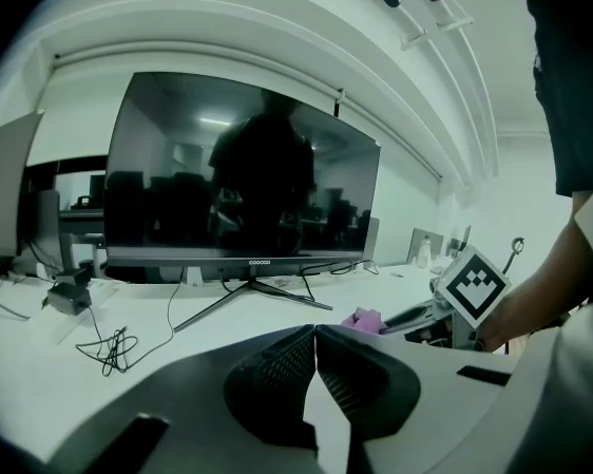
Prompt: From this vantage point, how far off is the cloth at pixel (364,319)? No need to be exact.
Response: Approx. 20 centimetres.

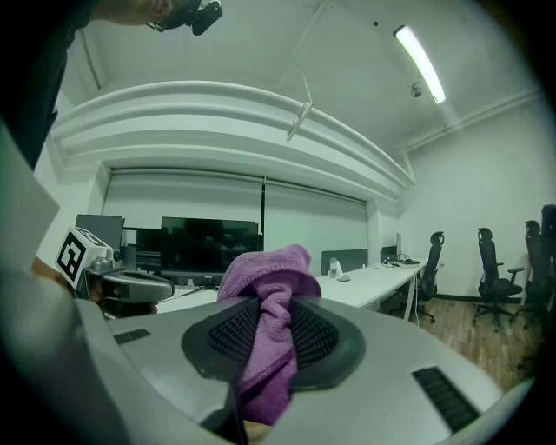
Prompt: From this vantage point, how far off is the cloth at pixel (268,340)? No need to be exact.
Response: Approx. 9 centimetres.

